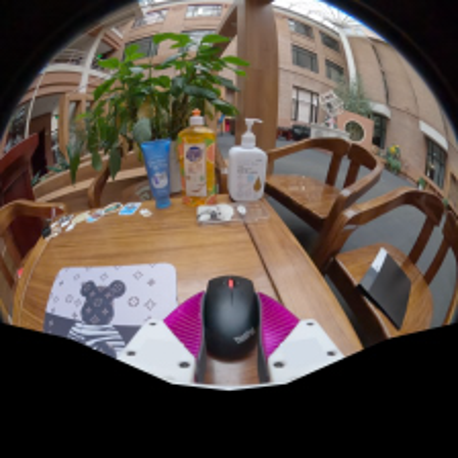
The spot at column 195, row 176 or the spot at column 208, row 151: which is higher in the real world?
the spot at column 208, row 151
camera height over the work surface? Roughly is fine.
roughly 20 cm
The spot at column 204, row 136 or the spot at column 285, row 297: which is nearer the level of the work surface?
the spot at column 285, row 297
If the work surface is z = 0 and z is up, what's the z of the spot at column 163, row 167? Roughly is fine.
roughly 10 cm
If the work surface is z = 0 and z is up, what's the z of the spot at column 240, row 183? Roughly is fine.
roughly 5 cm
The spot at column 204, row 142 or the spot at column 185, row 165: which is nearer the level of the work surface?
the spot at column 185, row 165
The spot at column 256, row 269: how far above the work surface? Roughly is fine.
roughly 0 cm
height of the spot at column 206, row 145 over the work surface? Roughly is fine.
roughly 14 cm
